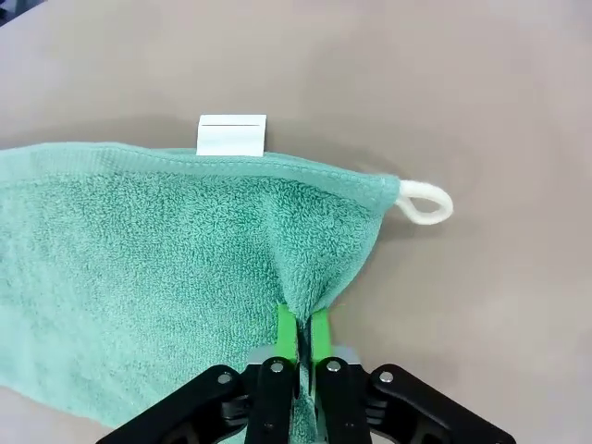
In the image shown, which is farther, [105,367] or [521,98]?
[105,367]

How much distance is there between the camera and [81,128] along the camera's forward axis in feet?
0.49

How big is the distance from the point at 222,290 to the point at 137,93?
0.10 meters

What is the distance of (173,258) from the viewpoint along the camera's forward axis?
0.464 ft

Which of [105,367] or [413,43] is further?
[105,367]

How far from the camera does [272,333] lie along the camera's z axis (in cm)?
14.4

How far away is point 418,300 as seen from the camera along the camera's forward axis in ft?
0.51

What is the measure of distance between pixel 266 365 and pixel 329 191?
0.07 m

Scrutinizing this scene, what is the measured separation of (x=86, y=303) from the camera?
0.15 meters

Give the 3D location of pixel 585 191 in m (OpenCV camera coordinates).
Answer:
(0.162, -0.022, 0.136)

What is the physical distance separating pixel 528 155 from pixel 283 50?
12.9 centimetres

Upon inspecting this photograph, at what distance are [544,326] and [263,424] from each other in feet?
0.57

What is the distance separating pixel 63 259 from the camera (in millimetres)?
145

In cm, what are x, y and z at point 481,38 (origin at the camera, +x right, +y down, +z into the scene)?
(8.9, -9.3, 12.6)

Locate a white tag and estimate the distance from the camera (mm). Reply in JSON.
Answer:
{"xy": [232, 136], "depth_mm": 141}

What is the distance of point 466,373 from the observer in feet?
0.54

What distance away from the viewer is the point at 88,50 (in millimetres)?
139
